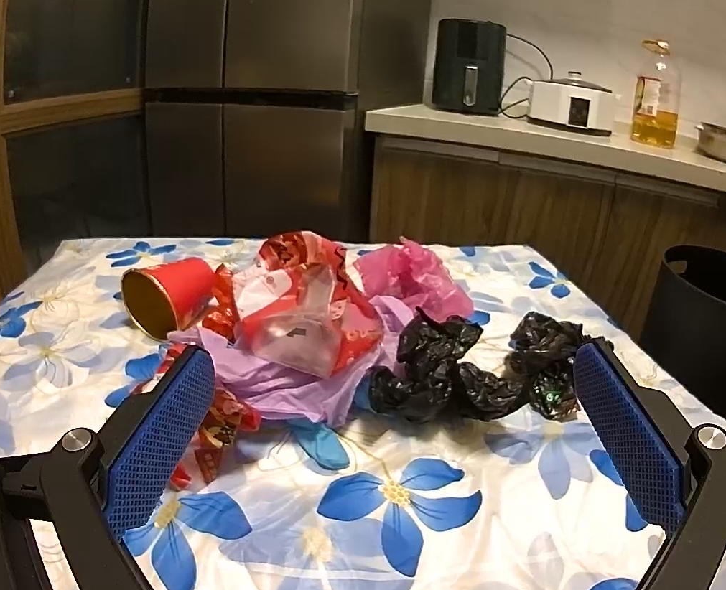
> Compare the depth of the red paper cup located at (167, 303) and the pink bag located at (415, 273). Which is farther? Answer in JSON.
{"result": "pink bag"}
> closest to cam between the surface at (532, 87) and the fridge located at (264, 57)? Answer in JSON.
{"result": "fridge located at (264, 57)"}
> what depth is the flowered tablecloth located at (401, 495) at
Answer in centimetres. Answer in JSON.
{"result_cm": 27.0}
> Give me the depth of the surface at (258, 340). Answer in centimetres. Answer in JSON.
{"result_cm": 29.7}
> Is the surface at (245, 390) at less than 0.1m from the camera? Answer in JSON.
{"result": false}
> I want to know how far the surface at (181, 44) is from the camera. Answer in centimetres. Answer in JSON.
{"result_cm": 99.9}
